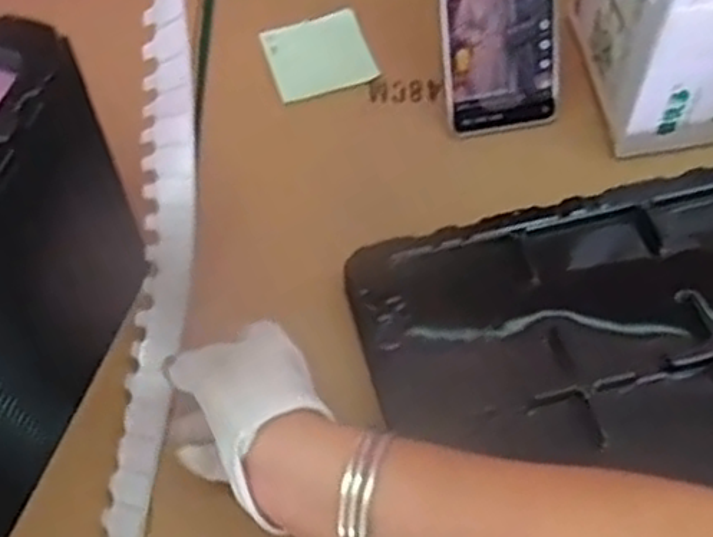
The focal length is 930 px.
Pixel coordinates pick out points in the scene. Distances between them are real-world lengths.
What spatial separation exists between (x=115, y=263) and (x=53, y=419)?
100mm

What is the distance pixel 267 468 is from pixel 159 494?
0.130 metres

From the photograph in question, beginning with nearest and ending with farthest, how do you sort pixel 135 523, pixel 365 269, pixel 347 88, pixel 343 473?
pixel 343 473 → pixel 135 523 → pixel 365 269 → pixel 347 88

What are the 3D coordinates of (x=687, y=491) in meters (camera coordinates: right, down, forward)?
(0.123, 0.083, 0.364)

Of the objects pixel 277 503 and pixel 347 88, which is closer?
pixel 277 503

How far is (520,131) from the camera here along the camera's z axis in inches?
26.42

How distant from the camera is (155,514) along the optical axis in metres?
0.534

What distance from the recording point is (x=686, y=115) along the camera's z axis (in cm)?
62.9

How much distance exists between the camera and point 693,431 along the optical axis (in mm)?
572

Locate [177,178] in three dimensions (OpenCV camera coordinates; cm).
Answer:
(-10.6, -5.3, 54.5)

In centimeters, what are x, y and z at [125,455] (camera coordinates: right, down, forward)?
(-13.4, 10.9, 53.7)

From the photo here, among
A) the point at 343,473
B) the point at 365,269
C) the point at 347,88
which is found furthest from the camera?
the point at 347,88

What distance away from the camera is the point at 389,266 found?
1.901 feet

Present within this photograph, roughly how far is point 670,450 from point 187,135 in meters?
0.339

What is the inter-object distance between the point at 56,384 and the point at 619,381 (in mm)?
321

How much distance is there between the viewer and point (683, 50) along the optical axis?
0.575 m

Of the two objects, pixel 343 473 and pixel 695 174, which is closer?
pixel 343 473

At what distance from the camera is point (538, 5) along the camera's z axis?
629 mm

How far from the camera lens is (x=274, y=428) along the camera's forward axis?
1.426ft

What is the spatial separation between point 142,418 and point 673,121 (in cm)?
39.3

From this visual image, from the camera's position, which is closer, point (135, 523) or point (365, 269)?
point (135, 523)

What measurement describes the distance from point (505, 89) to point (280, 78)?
6.54 inches

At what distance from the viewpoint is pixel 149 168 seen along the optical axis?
540 mm
